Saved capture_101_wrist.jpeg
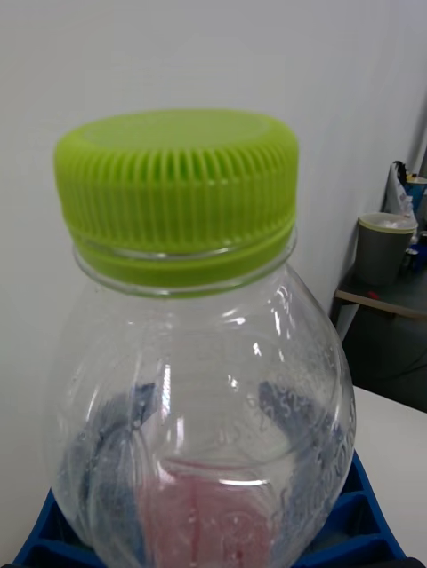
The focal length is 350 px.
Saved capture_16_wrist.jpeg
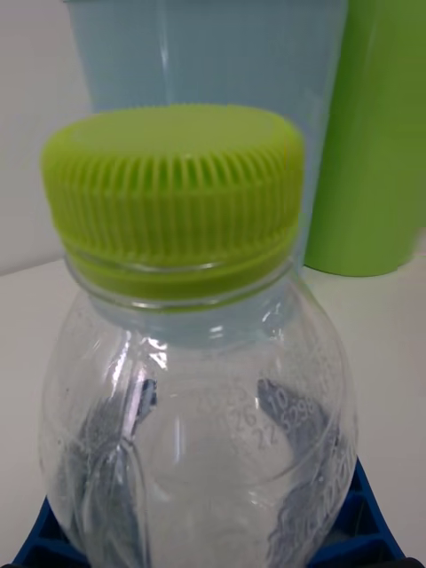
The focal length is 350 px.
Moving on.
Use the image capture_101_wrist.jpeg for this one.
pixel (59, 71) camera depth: 20.4 centimetres.
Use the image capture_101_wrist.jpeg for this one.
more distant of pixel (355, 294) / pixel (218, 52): Pixel (355, 294).
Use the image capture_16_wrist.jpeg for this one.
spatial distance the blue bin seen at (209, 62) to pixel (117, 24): 4.3 centimetres.
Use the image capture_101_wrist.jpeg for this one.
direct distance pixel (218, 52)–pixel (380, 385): 190.4 centimetres.
